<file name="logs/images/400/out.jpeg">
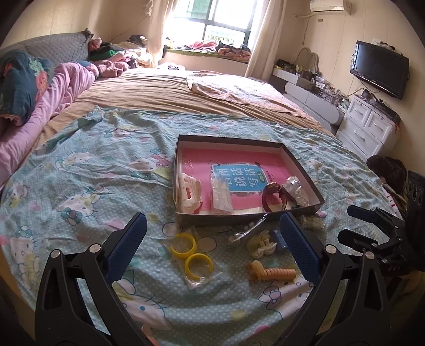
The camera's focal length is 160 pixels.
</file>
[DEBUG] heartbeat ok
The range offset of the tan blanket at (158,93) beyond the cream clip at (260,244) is 0.528 meters.
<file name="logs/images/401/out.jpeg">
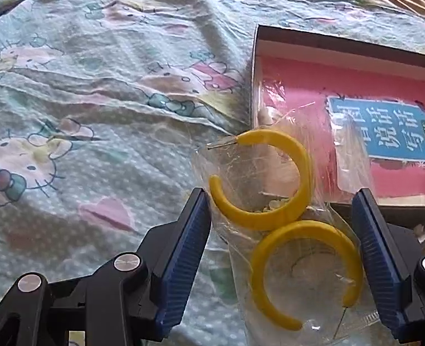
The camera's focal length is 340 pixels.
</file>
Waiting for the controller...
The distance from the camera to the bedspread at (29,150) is 0.254 meters.
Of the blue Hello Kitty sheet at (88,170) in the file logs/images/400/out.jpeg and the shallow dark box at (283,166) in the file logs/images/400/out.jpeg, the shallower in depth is the blue Hello Kitty sheet.
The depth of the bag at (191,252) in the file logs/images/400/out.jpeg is 0.198 meters.
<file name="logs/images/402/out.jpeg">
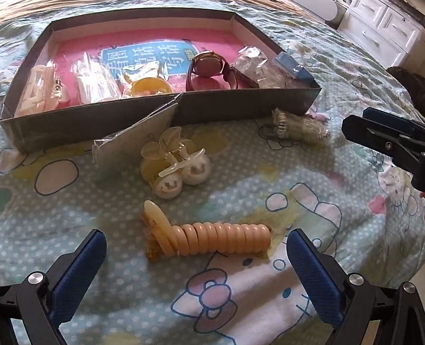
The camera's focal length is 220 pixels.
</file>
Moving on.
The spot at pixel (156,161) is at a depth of 0.137 meters.
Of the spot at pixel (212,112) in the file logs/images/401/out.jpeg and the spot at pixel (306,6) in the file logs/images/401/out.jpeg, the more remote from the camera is the spot at pixel (306,6) in the file logs/images/401/out.jpeg.
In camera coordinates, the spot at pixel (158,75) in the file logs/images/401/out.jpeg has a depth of 0.326 meters.
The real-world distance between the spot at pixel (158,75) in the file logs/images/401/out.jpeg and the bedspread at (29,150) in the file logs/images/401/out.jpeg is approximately 0.146 meters.
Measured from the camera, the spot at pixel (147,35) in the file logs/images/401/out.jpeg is 0.379 meters away.
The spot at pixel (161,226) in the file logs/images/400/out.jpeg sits 0.236 meters from the camera.
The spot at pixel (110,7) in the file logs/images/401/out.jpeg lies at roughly 0.426 meters from the camera.
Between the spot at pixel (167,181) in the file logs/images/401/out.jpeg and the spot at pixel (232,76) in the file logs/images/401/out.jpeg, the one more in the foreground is the spot at pixel (167,181) in the file logs/images/401/out.jpeg.
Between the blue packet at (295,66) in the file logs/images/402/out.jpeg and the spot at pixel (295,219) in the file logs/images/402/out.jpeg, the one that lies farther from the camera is the blue packet at (295,66) in the file logs/images/402/out.jpeg.
